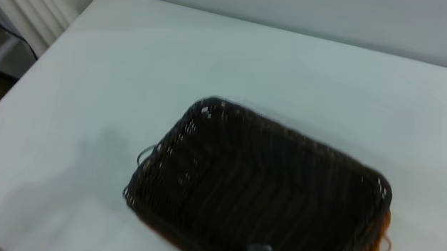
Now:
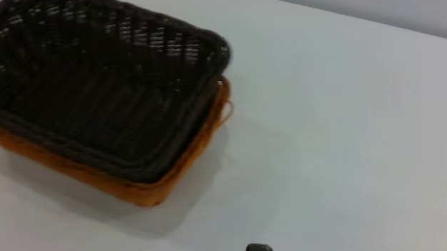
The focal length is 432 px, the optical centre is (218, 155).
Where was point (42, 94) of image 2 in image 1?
[211, 195]
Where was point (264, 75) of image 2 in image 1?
[432, 192]
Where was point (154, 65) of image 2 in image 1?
[312, 181]
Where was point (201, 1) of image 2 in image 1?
[369, 95]
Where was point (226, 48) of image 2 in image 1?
[386, 190]
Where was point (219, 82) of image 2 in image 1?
[376, 223]
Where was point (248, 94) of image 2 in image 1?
[411, 214]
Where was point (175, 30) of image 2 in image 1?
[334, 161]
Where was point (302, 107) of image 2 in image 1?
out of view
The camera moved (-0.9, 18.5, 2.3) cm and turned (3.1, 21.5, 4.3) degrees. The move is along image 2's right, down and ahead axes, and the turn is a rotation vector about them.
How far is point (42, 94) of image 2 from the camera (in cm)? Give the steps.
In image 1: (211, 195)
Lens distortion: small
With the camera's turn undone = (211, 195) rotated by (-3.1, -21.5, -4.3) degrees = (44, 230)
Disparity in y = 230 - 94 = 136 px
Pixels from centre = 230 - 155 = 75 px
Depth = (focal length × move down - pixels from centre × move ahead) / disparity = (432 × 18.5 - 75 × 2.3) / 136 = (7992 - 172.5) / 136 = 7819.5 / 136 = 57.5 cm
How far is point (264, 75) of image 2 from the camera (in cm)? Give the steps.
In image 1: (432, 192)
Lens distortion: small
With the camera's turn undone = (432, 192) rotated by (-3.1, -21.5, -4.3) degrees = (258, 202)
Disparity in y = 202 - 75 = 127 px
Pixels from centre = 202 - 155 = 47 px
Depth = (focal length × move down - pixels from centre × move ahead) / disparity = (432 × 18.5 - 47 × 2.3) / 127 = (7992 - 108.1) / 127 = 7883.9 / 127 = 62.1 cm
